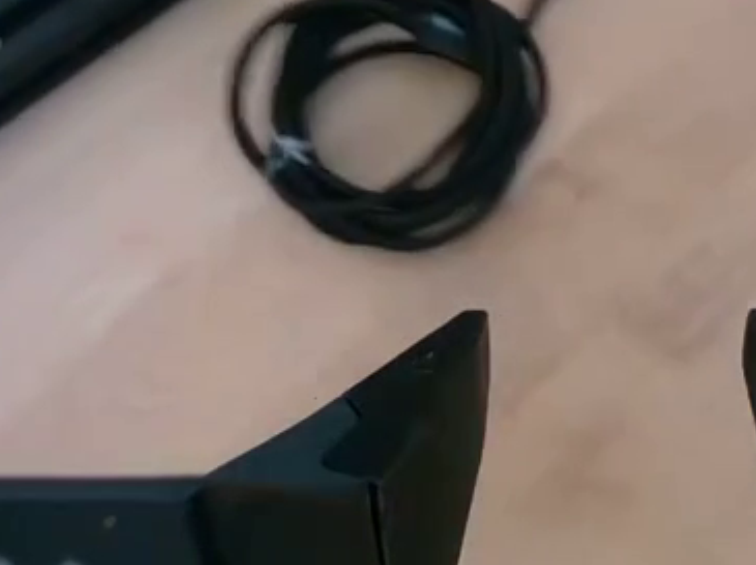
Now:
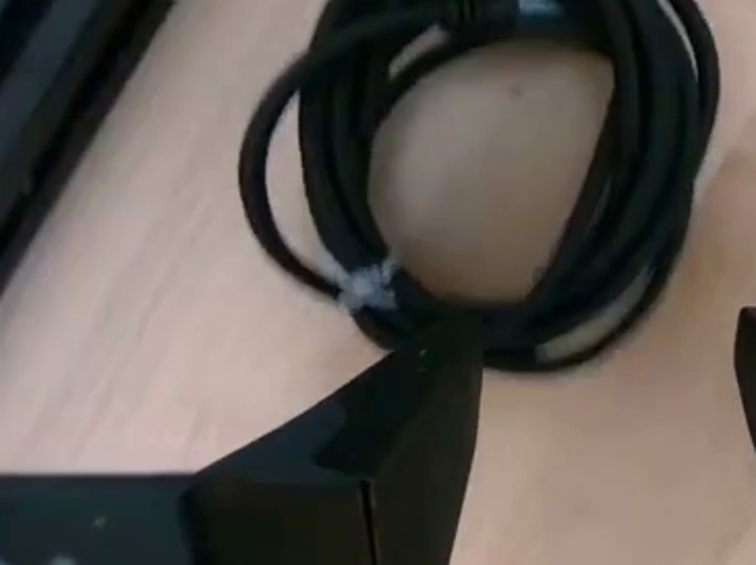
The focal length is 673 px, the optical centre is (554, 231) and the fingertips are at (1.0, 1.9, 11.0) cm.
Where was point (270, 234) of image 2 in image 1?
[234, 114]
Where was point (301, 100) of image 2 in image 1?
[290, 33]
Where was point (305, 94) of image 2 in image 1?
[294, 30]
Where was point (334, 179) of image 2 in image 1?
[287, 92]
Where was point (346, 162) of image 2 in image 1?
[305, 80]
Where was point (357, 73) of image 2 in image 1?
[325, 33]
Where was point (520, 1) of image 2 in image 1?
[434, 18]
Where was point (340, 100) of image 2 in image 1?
[312, 45]
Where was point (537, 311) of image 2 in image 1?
[392, 202]
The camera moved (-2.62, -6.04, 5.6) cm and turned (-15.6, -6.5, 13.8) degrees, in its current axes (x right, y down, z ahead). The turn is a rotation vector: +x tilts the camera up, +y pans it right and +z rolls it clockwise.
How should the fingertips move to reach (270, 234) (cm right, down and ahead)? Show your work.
In image 1: (234, 114)
Lens distortion: small
Without the rotation = (234, 114) rotated by (15.6, 6.5, -13.8) degrees = (263, 0)
Disparity in y = 0 - 234 = -234 px
Pixels from centre = 0 - 231 = -231 px
Depth = (focal length × move down - pixels from centre × move ahead) / disparity = (673 × (-6.04) - (-231) × 5.6) / (-234) = (-4064.92 - (-1293.6)) / (-234) = -2771.32 / (-234) = 11.8 cm
Right of the camera = (x - centre x) × depth / focal length = (270 - 554) × 11.8 / 673 = -5.0 cm
Down from the camera = (y - centre y) × depth / focal length = (234 - 231) × 11.8 / 673 = 0.1 cm
From the fingertips = (right, down, depth) - fingertips = (-5.0, 0.1, 11.8) - (1.0, 1.9, 11.0) = (-6.0, -1.8, 0.8) cm
Would closing now pinch that exact spot? no
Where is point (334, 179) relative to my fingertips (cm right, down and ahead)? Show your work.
In image 1: (287, 92)
Lens distortion: small
Without the rotation = (287, 92) rotated by (15.6, 6.5, -13.8) degrees = (305, -38)
Disparity in y = -38 - 179 = -217 px
Pixels from centre = -38 - 231 = -269 px
Depth = (focal length × move down - pixels from centre × move ahead) / disparity = (673 × (-6.04) - (-269) × 5.6) / (-217) = (-4064.92 - (-1506.4)) / (-217) = -2558.52 / (-217) = 11.8 cm
Right of the camera = (x - centre x) × depth / focal length = (334 - 554) × 11.8 / 673 = -3.9 cm
Down from the camera = (y - centre y) × depth / focal length = (179 - 231) × 11.8 / 673 = -0.9 cm
From the fingertips = (right, down, depth) - fingertips = (-3.9, -0.9, 11.8) - (1.0, 1.9, 11.0) = (-4.9, -2.8, 0.8) cm
Would closing now pinch that exact spot? no
